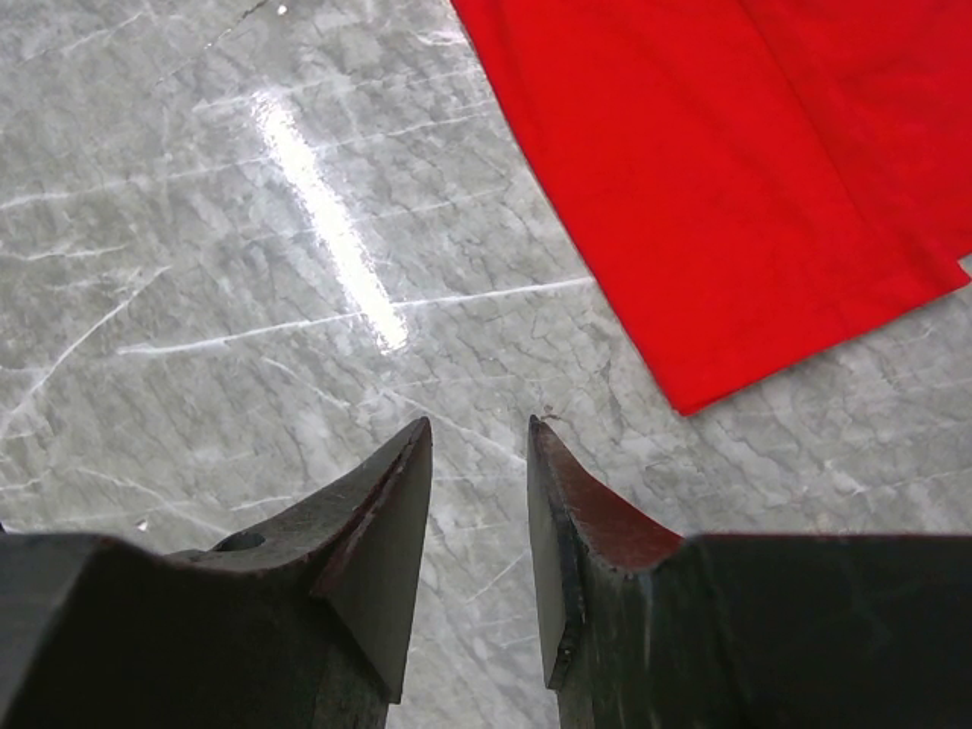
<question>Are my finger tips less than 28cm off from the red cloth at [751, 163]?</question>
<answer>yes</answer>
